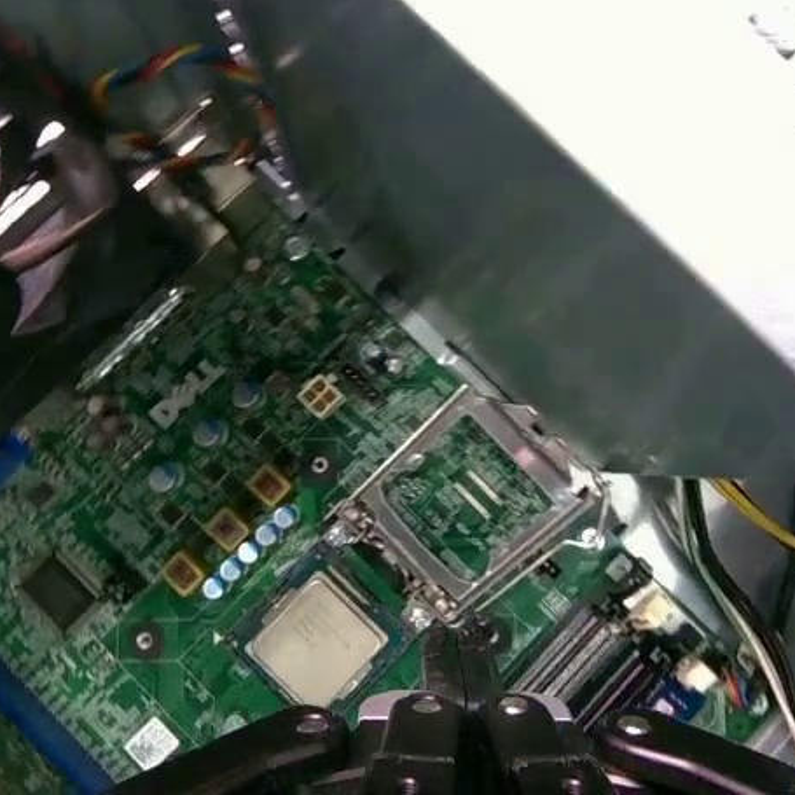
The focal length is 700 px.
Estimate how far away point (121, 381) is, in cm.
22.0
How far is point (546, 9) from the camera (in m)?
0.087
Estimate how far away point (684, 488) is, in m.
0.212
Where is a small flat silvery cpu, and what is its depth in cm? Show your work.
Location: (315, 633)
Opposite edges: (276, 684), (359, 605)
Size in pixels = sqrt((359 - 276)**2 + (684 - 605)**2) = 115 px
Actual size ~ 3.4 cm
Distance = focal length * actual size / size in pixels = 700 * 3.4 / 115 = 20.7 cm
